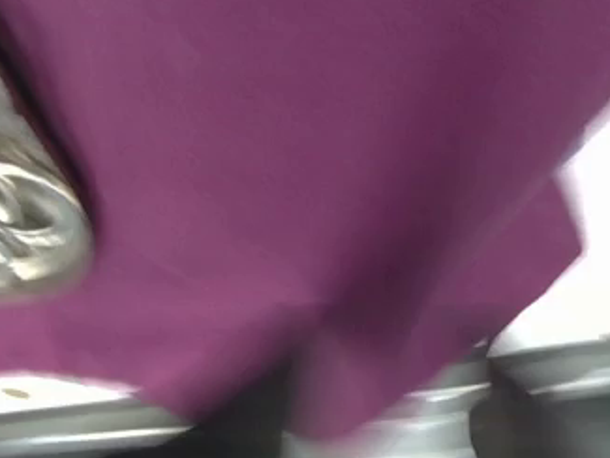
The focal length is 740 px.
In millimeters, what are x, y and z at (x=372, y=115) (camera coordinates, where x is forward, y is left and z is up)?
(168, -16, 26)

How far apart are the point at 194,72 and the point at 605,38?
88 mm

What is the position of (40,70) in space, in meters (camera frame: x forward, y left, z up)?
(0.169, 0.057, 0.035)

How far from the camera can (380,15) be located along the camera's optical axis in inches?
5.90

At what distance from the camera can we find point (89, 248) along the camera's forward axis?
0.210 metres

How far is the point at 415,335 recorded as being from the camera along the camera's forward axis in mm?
228

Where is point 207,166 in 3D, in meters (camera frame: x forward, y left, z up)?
(0.186, 0.023, 0.015)

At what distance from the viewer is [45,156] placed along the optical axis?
7.32 inches

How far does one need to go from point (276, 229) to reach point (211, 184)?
0.022m

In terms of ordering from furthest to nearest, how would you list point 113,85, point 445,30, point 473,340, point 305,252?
point 473,340, point 305,252, point 113,85, point 445,30

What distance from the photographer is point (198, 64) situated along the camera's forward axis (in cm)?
16.4

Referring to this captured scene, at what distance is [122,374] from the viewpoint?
10.20 inches

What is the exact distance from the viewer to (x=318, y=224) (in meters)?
0.197

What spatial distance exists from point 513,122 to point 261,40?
5.9 centimetres

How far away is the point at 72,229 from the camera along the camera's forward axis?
0.204 meters

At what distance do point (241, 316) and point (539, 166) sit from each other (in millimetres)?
103

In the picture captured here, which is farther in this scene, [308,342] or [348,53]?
[308,342]

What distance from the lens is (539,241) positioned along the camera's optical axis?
0.197 metres

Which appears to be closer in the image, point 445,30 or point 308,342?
point 445,30

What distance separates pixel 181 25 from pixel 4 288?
111 millimetres

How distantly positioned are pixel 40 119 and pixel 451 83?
9.6 cm

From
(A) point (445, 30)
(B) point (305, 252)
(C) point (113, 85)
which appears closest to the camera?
(A) point (445, 30)
